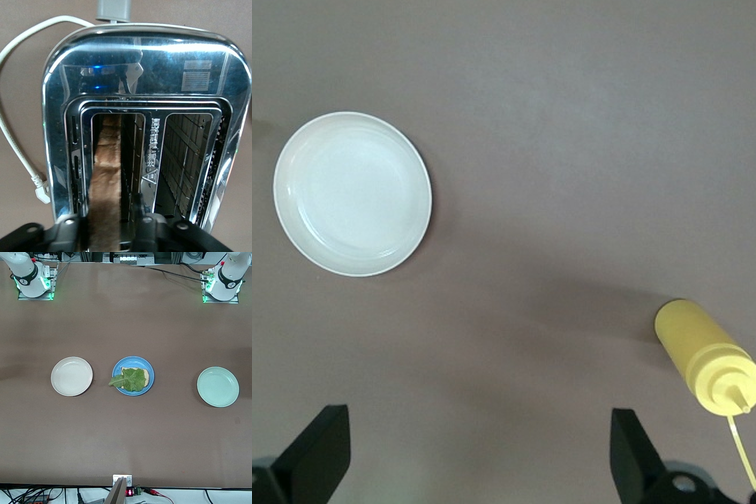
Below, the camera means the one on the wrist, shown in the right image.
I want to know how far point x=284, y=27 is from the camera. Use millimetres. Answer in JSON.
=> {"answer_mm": 541}
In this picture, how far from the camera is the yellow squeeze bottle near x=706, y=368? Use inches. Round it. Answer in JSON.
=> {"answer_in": 16}
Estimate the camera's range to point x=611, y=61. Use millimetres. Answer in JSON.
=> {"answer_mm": 510}
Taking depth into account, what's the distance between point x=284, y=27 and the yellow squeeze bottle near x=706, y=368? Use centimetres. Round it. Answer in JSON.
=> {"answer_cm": 60}
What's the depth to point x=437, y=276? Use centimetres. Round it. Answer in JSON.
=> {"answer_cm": 58}
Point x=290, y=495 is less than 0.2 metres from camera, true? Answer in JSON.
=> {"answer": true}
